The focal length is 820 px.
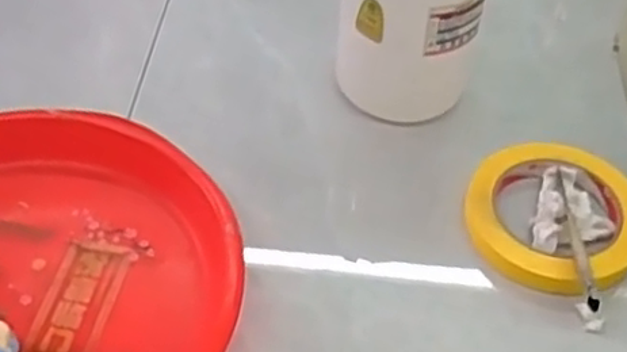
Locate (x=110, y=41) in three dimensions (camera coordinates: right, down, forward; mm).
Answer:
(-161, -107, 654)

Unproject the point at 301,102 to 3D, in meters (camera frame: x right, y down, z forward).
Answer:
(-0.009, -0.053, 0.590)

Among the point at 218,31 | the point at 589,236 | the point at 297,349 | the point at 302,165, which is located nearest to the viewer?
the point at 297,349

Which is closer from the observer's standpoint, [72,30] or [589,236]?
[589,236]

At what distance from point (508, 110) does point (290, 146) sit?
0.162m

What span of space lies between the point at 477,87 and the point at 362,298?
0.207 m

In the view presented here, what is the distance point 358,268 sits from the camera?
0.494 m

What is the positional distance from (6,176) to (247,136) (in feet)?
0.520

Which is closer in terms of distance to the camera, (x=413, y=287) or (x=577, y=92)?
(x=413, y=287)

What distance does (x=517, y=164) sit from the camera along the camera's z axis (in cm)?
53.9

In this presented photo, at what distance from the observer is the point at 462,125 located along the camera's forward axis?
1.932 ft

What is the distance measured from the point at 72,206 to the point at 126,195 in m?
0.035

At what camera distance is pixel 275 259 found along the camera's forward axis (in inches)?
19.40

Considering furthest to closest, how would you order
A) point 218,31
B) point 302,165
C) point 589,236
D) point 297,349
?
point 218,31 → point 302,165 → point 589,236 → point 297,349

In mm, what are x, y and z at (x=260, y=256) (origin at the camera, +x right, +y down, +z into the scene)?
(-32, 48, 492)

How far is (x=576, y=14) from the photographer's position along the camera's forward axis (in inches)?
32.49

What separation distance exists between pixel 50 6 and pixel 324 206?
28.8cm

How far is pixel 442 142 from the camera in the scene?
22.85 inches

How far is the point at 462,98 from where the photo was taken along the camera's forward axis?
23.64 inches

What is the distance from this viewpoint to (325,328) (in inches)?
18.40

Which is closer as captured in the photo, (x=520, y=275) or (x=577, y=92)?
(x=520, y=275)

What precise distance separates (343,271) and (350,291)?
1.4cm

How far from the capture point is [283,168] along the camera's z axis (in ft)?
1.819
